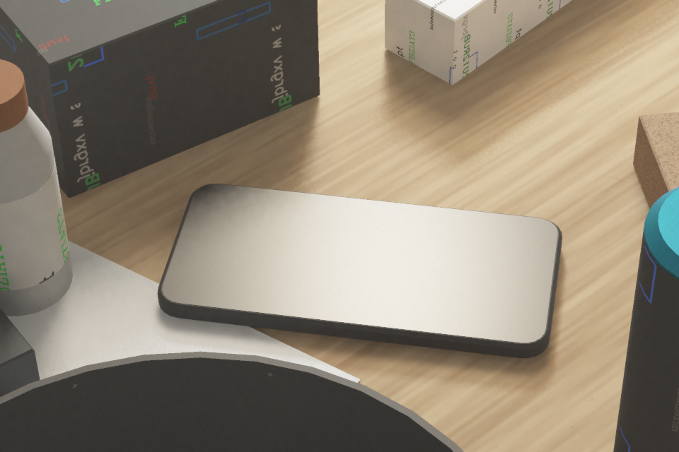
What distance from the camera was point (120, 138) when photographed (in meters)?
0.790

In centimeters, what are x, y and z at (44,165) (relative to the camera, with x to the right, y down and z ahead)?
(-11.4, -2.3, 70.3)

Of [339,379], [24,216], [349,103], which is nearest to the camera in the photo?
[339,379]

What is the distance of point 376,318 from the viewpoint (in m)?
0.727

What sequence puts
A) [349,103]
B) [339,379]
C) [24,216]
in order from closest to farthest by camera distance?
[339,379], [24,216], [349,103]

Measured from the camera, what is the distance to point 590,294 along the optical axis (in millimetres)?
748

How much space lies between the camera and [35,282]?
73.3 centimetres

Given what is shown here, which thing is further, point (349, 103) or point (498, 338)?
point (349, 103)

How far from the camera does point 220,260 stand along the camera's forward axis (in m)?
0.753

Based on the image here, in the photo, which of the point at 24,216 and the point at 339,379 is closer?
the point at 339,379

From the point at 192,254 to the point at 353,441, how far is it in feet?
0.453

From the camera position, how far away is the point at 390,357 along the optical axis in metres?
0.724

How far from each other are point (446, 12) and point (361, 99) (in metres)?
0.056

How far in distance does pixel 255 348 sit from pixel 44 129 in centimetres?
12.0

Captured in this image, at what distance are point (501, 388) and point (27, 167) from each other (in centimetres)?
20.2

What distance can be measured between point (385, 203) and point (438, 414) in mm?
113

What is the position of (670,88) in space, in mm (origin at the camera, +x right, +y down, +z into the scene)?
(153, -64, 845)

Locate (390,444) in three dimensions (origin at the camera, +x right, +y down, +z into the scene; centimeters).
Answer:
(1.8, 7.7, 64.6)

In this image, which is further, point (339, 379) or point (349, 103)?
point (349, 103)

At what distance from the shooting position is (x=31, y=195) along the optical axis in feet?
2.312

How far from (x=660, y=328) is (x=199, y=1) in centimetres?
27.8

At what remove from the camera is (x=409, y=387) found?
0.712 m

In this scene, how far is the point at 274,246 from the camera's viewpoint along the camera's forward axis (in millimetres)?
758
